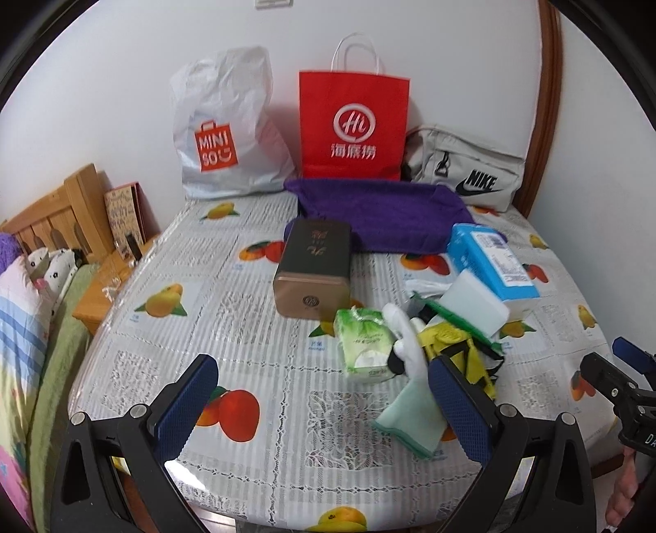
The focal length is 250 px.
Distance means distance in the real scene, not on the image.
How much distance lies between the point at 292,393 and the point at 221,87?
1.615 ft

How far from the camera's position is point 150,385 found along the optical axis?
0.212 meters

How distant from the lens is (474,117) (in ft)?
1.624

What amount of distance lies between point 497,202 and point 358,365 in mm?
587

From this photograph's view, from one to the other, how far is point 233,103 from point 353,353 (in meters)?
0.451

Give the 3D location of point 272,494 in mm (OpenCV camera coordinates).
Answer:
(-44, 177, 155)

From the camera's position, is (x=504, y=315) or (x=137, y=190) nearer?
(x=504, y=315)

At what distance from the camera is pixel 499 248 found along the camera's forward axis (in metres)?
0.310

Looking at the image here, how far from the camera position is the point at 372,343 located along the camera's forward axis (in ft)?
0.784

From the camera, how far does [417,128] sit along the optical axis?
18.80 inches

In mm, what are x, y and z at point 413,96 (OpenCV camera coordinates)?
(227, -479, 481)

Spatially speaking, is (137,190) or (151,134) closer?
(151,134)

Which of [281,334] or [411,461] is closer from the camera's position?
[411,461]

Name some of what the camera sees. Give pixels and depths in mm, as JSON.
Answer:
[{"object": "green tissue pack", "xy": [363, 345], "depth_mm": 238}]

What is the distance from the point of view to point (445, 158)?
18.92 inches

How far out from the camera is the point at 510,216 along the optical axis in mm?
535

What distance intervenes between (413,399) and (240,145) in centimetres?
47.7

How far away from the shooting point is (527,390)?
0.692 feet
